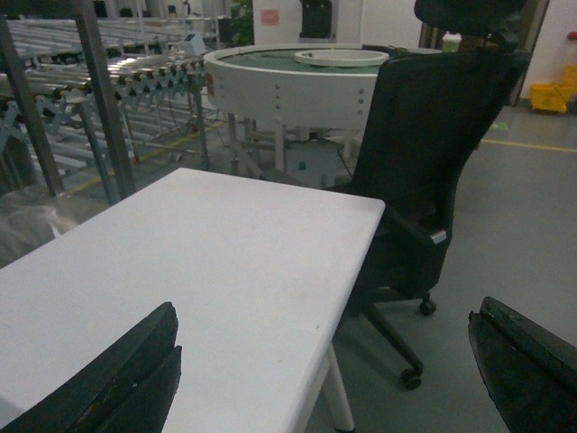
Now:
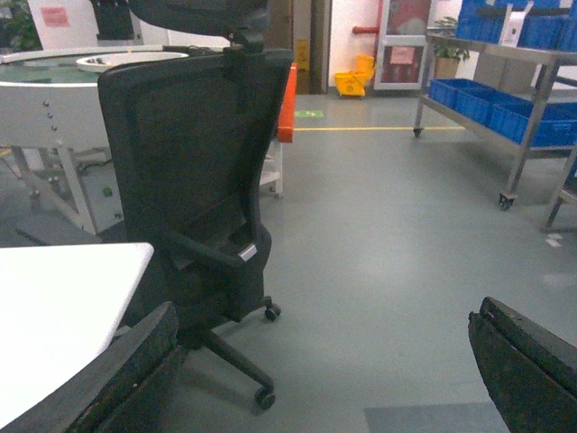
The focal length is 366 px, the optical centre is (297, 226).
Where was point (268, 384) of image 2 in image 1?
[417, 367]
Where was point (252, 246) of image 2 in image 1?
[443, 232]
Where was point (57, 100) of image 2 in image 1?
[286, 84]
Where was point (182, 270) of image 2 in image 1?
[378, 237]
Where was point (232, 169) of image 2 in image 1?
[439, 159]
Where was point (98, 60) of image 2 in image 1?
[309, 54]
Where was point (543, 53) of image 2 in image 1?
out of view
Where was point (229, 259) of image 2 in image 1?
[422, 237]
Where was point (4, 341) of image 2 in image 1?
[295, 242]
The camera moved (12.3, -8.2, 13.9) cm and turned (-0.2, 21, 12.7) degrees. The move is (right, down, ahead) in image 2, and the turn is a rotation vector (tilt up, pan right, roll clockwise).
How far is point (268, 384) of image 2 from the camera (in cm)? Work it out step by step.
Same point in image 1: (417, 367)
Lens distortion: small
With the camera's turn undone = (417, 367) rotated by (0.2, -21, -12.7) degrees = (306, 343)
Parallax in y = 343 - 384 = -41 px
Pixels from centre = 343 - 226 = 117 px
Depth = (focal length · move down - pixels from centre · move ahead) / parallax = (366 · (-8.2) - 117 · 13.9) / (-41) = (-3001.2 - 1626.3) / (-41) = -4627.5 / (-41) = 112.9 cm
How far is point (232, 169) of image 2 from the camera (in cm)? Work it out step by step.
Same point in image 1: (439, 159)
Lens distortion: small
With the camera's turn undone = (439, 159) rotated by (0.2, -21, -12.7) degrees = (283, 148)
Parallax in x = 283 - 232 = 51 px
Pixels from centre = 283 - 297 = -14 px
Depth = (focal length · move right - pixels from centre · move ahead) / parallax = (366 · 12.3 - (-14) · 13.9) / 51 = (4501.8 - (-194.6)) / 51 = 4696.4 / 51 = 92.1 cm
